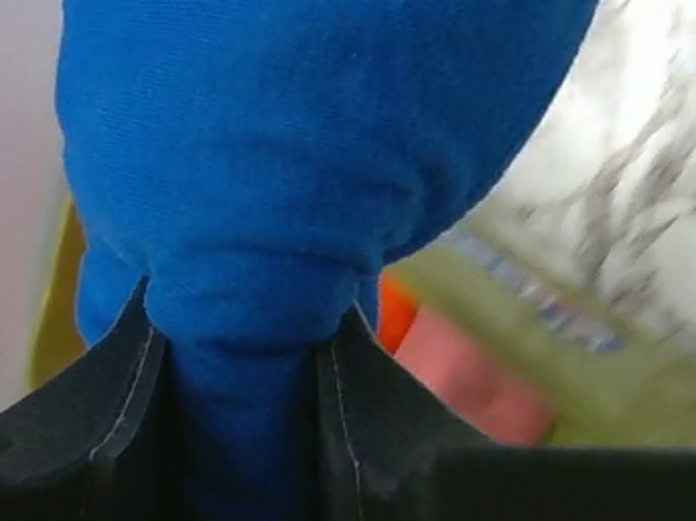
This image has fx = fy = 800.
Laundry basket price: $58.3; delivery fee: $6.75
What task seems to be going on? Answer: Picking up or moving fabric
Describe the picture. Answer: A dark gripper holds a bunched blue cloth above a blurry yellowish container with orange and pink items in it, next to a white surface with grey marbling.
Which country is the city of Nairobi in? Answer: Nairobi is in Kenya.
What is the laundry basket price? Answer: $58.3
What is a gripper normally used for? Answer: It is used to grasp and hold objects so they can be moved.
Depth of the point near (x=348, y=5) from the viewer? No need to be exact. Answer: 0.09 meters
